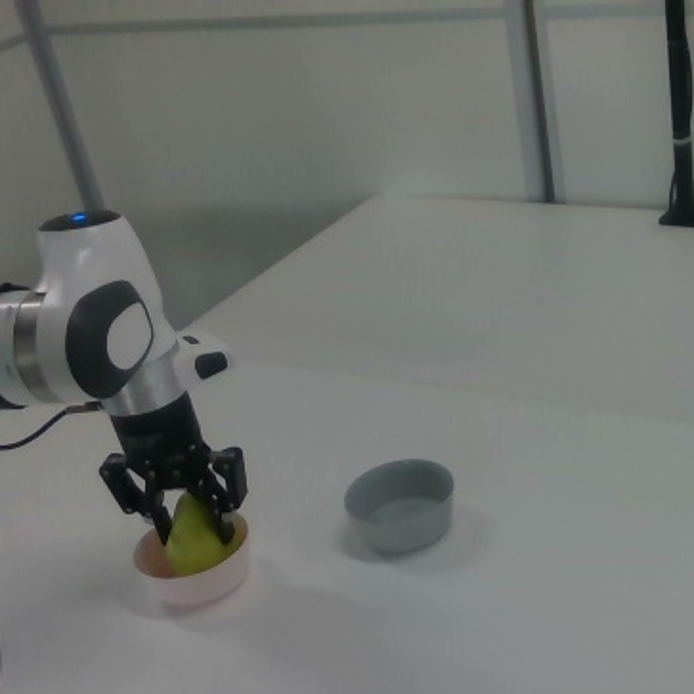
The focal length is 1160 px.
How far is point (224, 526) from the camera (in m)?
1.185
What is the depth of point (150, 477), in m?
1.142
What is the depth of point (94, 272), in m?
0.974
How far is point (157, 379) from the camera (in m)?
1.064
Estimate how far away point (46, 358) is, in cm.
93.4
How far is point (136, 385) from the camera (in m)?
1.056
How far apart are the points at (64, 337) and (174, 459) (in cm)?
23.1
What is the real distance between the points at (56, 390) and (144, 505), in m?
0.244
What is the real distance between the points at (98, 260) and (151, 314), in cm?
7.8
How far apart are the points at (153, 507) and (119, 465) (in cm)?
5.4
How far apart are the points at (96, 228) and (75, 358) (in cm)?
12.5
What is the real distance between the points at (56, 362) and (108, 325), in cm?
5.0
